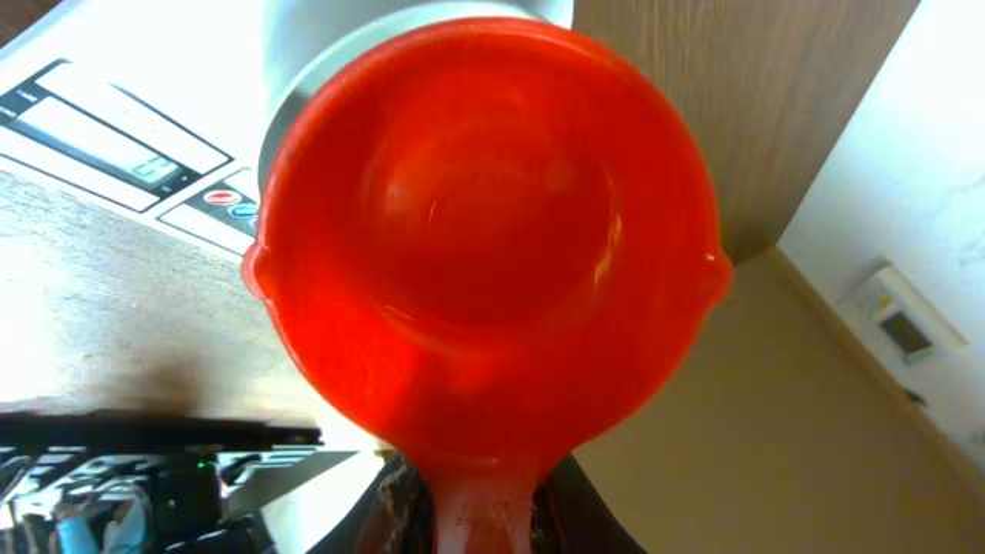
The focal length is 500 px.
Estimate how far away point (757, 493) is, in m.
0.708
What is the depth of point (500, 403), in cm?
8.1
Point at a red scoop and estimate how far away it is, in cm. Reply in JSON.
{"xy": [487, 270], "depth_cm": 8.8}
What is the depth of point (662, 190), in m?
0.071
